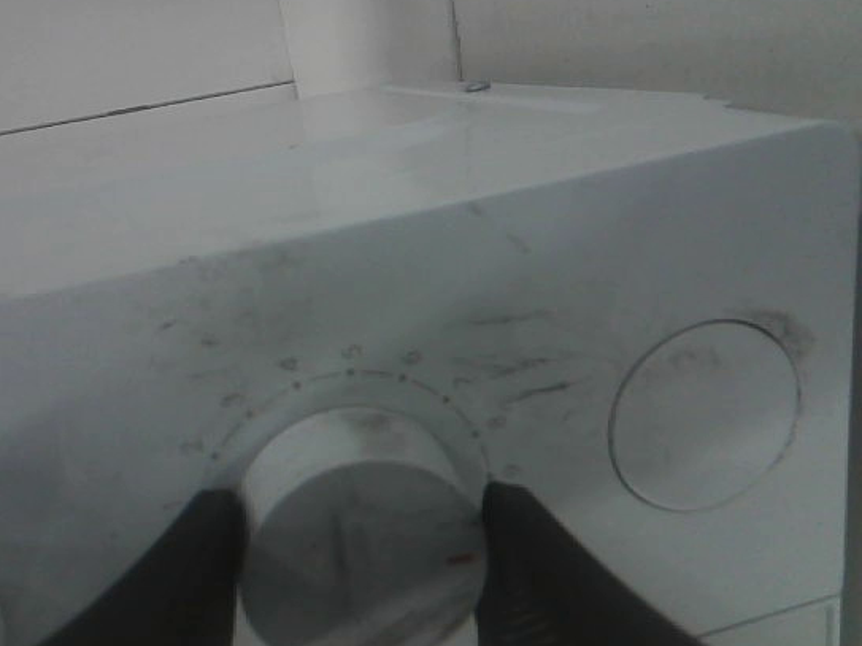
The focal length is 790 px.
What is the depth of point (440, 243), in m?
0.12
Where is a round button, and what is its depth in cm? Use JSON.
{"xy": [705, 413], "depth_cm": 13.8}
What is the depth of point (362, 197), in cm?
13.3
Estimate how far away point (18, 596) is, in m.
0.12
